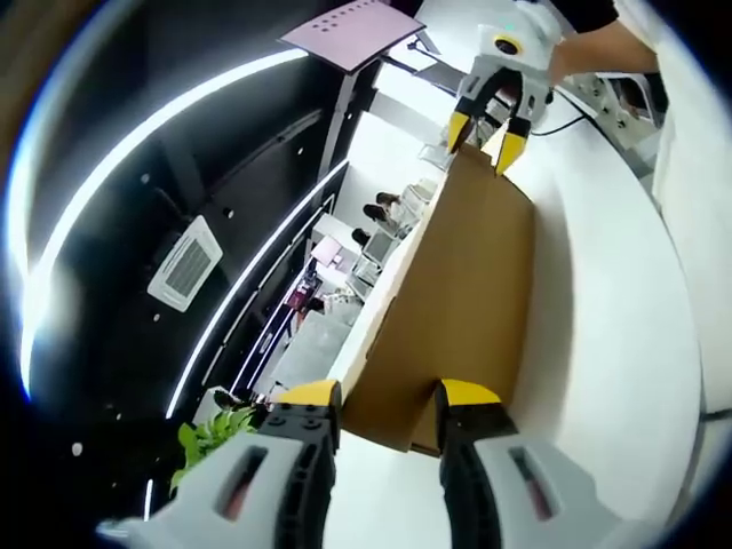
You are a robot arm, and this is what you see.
Operator: Which has the larger depth value, the brown cardboard shoe box lid at (469,275) or the spot at pixel (200,170)?
Robot: the spot at pixel (200,170)
Operator: For this image, determine the depth of the vent at (184,267). [centimeters]
Robot: 188.8 centimeters
Operator: With the spot at pixel (344,424) as zero, what's the depth of the spot at pixel (582,241)? [centimeters]
Robot: 5.4 centimeters
Operator: How far does the spot at pixel (431,382) lie from the point of view of this shot? [centimeters]
Robot: 12.2 centimeters
Operator: I wonder if the spot at pixel (248,175) is further away from the camera than the spot at pixel (501,285). Yes or no?
Robot: yes
Operator: how far away is the spot at pixel (225,295) from the camera in this shot
[centimeters]
Robot: 347.3 centimeters
